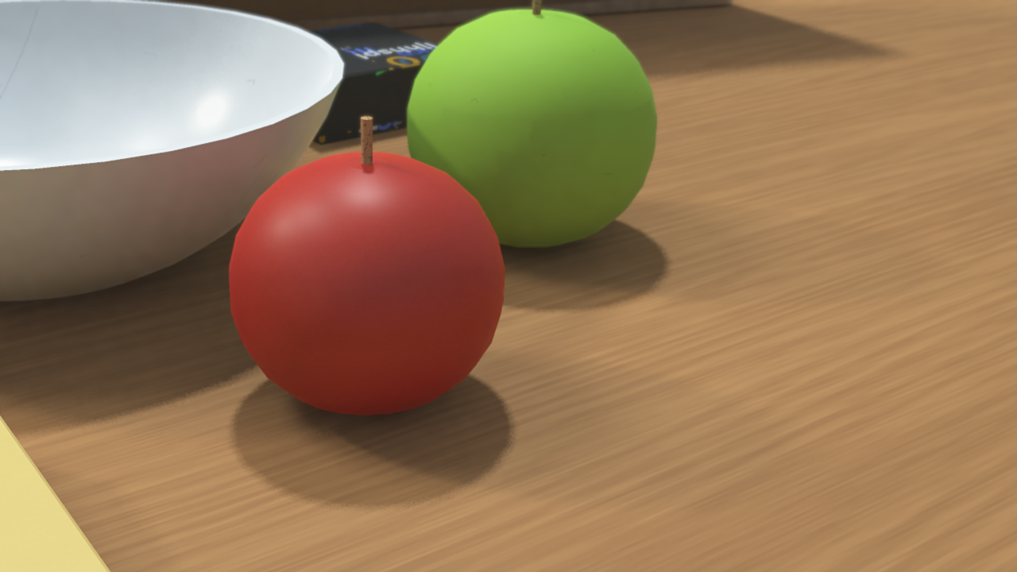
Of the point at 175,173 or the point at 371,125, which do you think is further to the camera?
the point at 175,173

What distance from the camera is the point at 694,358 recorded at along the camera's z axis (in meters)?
0.341

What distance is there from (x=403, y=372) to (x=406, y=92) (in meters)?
0.236

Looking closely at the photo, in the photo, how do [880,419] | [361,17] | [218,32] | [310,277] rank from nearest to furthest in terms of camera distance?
[310,277] → [880,419] → [218,32] → [361,17]

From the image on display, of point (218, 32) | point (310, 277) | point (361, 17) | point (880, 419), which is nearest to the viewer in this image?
point (310, 277)

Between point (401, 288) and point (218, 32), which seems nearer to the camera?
point (401, 288)

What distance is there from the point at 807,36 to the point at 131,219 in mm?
432

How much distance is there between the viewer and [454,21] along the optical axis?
660 mm

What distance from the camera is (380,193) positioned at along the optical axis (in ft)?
0.934

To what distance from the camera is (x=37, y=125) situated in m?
0.442

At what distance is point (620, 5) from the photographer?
2.282 ft

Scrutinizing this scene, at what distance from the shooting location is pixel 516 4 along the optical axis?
0.669 meters

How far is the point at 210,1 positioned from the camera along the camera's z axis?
1.980 ft

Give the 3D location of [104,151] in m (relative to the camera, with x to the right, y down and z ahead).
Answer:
(-0.131, -0.044, 0.440)

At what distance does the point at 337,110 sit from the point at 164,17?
0.069m

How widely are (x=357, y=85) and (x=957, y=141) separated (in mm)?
228

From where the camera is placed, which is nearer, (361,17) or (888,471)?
(888,471)

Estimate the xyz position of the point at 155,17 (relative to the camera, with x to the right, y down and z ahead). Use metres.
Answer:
(-0.117, -0.089, 0.450)

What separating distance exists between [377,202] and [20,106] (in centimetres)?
21.2

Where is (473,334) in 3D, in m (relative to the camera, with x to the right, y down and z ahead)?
(-0.007, 0.011, 0.292)

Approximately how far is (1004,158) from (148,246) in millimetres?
320

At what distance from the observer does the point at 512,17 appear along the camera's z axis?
0.384 meters

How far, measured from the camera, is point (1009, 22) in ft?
2.338
